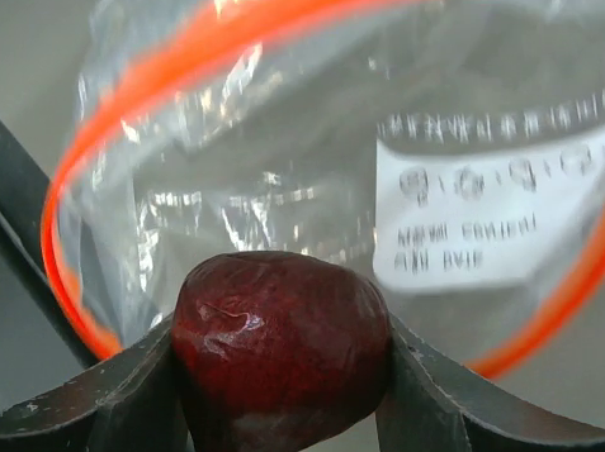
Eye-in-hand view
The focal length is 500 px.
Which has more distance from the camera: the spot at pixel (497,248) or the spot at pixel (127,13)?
the spot at pixel (127,13)

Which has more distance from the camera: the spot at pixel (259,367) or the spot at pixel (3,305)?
the spot at pixel (3,305)

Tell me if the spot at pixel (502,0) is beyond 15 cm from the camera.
yes

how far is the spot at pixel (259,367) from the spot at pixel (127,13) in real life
roughly 21.0 cm

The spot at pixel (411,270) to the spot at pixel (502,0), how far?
roughly 11.3 cm

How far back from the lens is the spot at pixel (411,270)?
roughly 18.2 cm

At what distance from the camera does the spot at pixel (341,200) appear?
roughly 19.7 cm

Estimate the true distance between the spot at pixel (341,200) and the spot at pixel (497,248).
roughly 6.0 cm

